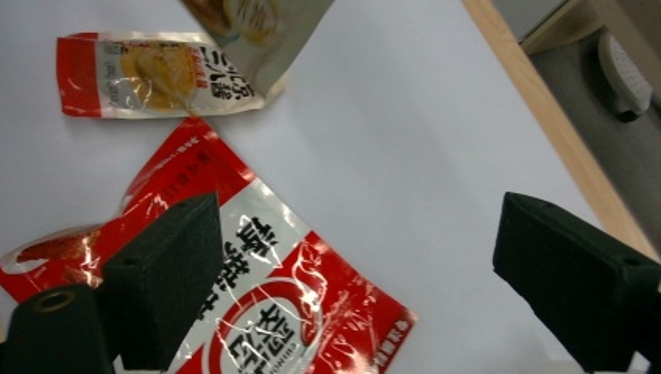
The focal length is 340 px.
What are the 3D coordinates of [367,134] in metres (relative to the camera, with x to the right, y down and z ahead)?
(0.034, -0.047, 0.311)

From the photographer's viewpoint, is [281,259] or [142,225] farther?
[281,259]

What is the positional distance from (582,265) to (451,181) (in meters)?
0.262

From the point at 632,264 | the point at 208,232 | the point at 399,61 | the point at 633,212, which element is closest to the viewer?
the point at 632,264

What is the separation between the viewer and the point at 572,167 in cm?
41.3

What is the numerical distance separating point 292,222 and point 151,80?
0.143 metres

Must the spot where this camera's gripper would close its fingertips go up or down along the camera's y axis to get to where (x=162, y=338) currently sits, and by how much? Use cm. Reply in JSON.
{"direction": "down", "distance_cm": 2.3}

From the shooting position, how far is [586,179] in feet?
1.354

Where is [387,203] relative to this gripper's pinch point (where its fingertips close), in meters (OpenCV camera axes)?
(0.041, 0.008, 0.180)

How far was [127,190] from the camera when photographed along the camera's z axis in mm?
227

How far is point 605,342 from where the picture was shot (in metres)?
0.065

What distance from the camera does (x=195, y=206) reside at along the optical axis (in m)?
0.084

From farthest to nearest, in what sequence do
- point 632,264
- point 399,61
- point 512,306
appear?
1. point 399,61
2. point 512,306
3. point 632,264

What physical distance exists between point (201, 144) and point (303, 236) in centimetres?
10.0

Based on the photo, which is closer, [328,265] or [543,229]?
[543,229]

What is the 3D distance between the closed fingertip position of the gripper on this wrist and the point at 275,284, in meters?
0.147

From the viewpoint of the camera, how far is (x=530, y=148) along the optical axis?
1.220ft

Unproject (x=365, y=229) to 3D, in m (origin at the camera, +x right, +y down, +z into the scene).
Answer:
(0.029, 0.035, 0.277)

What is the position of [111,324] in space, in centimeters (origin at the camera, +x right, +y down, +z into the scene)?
(-4.0, 2.5, 6.1)

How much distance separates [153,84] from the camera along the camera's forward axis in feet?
0.785

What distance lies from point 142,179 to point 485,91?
355 millimetres

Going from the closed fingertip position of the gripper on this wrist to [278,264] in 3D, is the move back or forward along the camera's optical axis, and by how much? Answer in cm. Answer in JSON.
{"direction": "forward", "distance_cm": 13.1}

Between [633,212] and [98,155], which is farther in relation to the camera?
[633,212]

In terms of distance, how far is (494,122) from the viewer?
36.8 cm

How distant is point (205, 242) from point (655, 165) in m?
1.994

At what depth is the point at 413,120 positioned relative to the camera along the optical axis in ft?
1.096

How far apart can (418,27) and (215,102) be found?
0.842 ft
